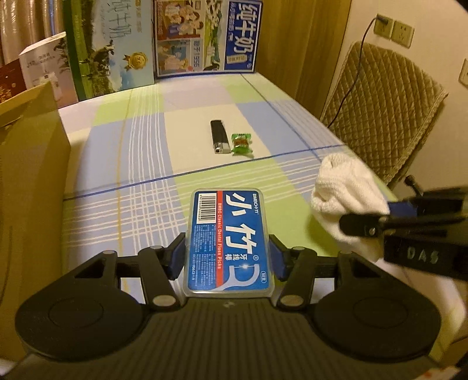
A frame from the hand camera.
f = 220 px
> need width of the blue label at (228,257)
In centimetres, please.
4.7cm.
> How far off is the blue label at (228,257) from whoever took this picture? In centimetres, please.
12.7cm.
